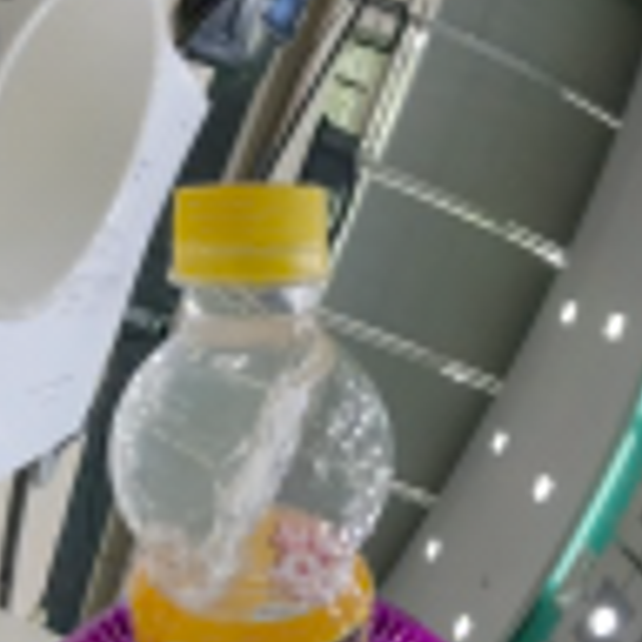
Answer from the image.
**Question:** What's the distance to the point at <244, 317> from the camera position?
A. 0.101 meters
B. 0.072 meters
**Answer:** A.

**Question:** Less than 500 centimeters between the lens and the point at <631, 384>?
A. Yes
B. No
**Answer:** A.

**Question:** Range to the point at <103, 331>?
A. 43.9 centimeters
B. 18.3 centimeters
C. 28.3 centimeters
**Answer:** A.

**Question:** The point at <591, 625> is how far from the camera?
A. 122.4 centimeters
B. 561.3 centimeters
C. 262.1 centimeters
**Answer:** C.

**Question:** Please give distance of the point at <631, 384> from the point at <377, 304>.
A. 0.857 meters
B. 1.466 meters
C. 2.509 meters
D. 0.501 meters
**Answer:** C.

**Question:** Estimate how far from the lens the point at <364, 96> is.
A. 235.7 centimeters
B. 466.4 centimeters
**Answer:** B.

